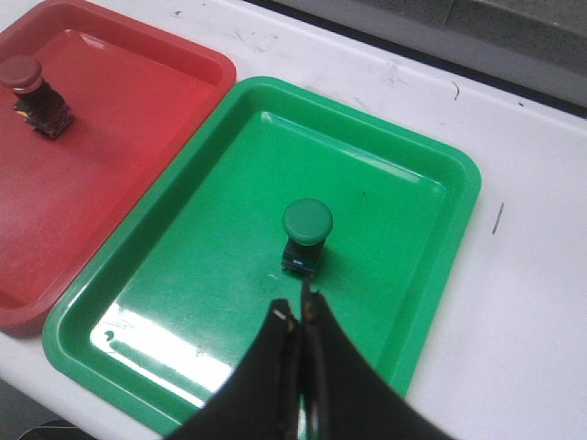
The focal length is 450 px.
What depth does the camera see the green tray at pixel column 156, row 323 at?
[a] 62.2 cm
[b] 36.3 cm

b

Depth check: which is nearer the camera, the red tray at pixel column 141, row 86 or the green button?
[a] the green button
[b] the red tray

a

Hey, how wide's the green button?
[a] 11.7 cm
[b] 6.6 cm
[c] 3.7 cm
[d] 20.9 cm

c

